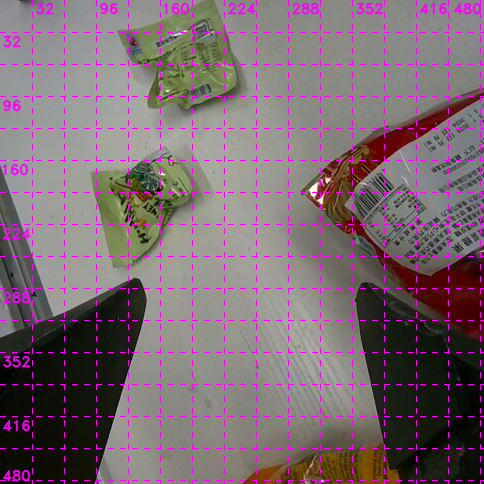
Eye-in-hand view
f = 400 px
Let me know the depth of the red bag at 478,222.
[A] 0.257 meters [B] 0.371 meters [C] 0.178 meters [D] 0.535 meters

[C]

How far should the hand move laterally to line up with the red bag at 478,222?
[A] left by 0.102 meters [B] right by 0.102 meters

[B]

